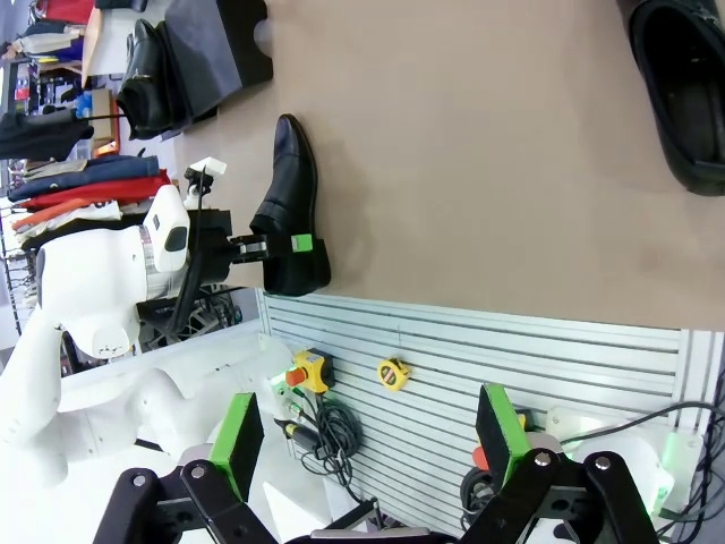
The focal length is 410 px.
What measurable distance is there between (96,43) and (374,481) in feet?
10.998

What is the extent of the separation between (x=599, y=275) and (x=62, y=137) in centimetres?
201.7

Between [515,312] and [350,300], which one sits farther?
[350,300]

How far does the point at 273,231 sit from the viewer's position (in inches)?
22.25

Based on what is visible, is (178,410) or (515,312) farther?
(178,410)

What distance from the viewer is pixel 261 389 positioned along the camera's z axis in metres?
0.943

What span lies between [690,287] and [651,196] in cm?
8.6

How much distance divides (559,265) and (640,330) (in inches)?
7.26

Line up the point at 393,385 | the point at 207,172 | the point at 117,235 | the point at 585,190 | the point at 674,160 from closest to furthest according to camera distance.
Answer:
the point at 674,160
the point at 585,190
the point at 117,235
the point at 207,172
the point at 393,385

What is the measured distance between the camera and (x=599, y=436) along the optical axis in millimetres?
470

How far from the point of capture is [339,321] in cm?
87.6

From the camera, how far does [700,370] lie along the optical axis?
0.374 meters

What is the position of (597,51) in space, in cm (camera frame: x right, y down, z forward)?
(20.9, -20.3, 28.5)

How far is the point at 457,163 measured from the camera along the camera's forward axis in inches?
16.84

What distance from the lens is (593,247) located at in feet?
1.117

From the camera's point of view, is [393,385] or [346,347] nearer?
[393,385]

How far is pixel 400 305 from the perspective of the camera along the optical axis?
0.730m

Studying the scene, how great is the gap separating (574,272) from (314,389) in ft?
2.220

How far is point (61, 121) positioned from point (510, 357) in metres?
1.980

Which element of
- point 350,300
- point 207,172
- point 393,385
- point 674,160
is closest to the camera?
point 674,160

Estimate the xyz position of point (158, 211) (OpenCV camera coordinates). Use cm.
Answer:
(-22.4, -7.4, 40.6)

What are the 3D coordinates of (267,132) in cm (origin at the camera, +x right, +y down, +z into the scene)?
(-16.6, -25.4, 66.8)

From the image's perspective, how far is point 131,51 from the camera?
0.706m
